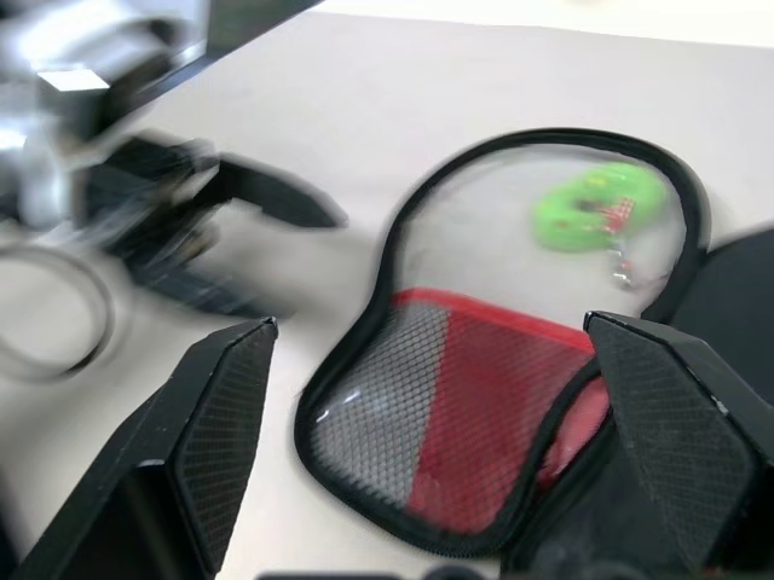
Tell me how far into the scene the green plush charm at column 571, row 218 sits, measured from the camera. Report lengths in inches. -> 11.8 in
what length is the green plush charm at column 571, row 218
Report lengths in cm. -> 8.7 cm
